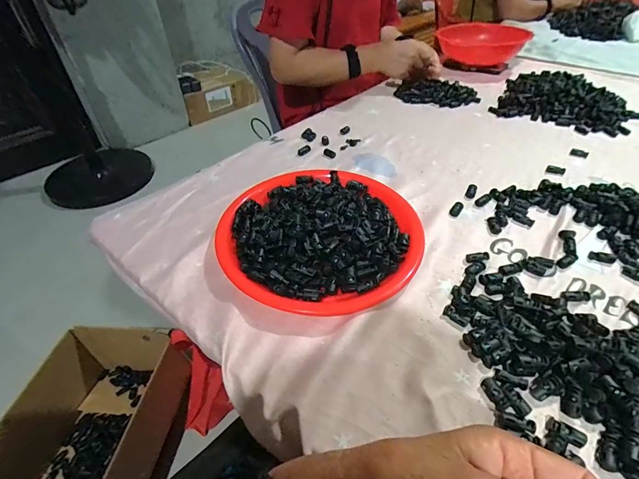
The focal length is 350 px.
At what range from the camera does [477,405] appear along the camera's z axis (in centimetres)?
31.3

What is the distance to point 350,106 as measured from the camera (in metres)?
0.77

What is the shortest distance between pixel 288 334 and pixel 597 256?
15.54 inches

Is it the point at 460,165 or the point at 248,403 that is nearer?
the point at 248,403

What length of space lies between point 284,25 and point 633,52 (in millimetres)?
979

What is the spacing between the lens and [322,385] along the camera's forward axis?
1.047 ft

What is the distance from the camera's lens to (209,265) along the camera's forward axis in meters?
0.43

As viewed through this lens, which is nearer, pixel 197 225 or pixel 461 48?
pixel 197 225

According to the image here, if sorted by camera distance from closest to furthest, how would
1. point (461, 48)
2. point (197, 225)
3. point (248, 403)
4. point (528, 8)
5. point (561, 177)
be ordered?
point (248, 403)
point (197, 225)
point (561, 177)
point (461, 48)
point (528, 8)

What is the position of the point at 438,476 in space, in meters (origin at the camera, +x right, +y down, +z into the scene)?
(0.057, 0.114, 0.167)

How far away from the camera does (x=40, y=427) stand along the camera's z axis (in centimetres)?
69.2

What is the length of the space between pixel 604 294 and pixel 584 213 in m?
0.15

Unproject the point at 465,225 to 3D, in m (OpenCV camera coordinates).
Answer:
(0.204, -0.020, 0.484)

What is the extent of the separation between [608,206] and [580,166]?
0.13 metres

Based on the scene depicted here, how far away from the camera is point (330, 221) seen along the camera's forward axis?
0.45 m

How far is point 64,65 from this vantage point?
1.25 meters

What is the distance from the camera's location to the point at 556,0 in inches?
47.28

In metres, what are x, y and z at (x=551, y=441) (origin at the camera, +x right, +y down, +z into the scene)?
(0.191, 0.166, 0.286)

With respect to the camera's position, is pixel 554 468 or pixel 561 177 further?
pixel 561 177

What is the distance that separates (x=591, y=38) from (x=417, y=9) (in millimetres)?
1253

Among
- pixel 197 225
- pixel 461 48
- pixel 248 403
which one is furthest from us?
pixel 461 48

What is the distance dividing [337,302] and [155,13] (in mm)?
1587

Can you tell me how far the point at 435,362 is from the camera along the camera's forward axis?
0.34 meters
